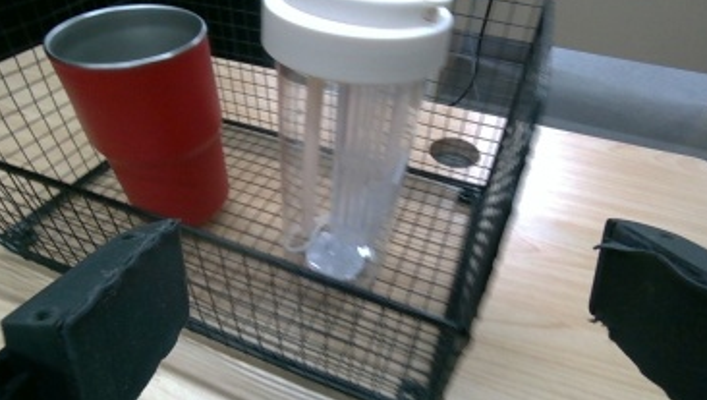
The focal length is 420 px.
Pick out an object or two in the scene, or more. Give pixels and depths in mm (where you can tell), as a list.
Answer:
- bottle (354, 120): 186 mm
- cup (141, 107): 224 mm
- wire wall (331, 314)

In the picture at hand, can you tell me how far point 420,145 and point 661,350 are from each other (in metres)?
0.351

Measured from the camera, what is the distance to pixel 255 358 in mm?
250

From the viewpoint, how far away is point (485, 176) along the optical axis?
381 mm

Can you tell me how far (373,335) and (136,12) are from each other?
251mm

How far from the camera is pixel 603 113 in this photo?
1.751 m

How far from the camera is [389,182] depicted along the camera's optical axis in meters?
0.214

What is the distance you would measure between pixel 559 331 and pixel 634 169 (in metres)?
0.219

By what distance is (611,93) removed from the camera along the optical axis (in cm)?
188.4

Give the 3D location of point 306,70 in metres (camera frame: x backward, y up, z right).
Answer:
(-0.177, 0.054, -0.020)

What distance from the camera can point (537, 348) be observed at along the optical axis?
259 mm

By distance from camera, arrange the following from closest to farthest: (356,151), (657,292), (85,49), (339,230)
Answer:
(657,292) → (356,151) → (339,230) → (85,49)

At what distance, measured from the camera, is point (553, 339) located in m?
0.265

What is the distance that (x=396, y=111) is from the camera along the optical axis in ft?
0.613

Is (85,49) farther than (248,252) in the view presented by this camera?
Yes

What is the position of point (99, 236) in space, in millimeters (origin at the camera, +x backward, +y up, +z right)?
(-309, -27, -189)

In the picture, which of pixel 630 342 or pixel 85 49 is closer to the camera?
pixel 630 342

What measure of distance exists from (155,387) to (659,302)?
0.816ft
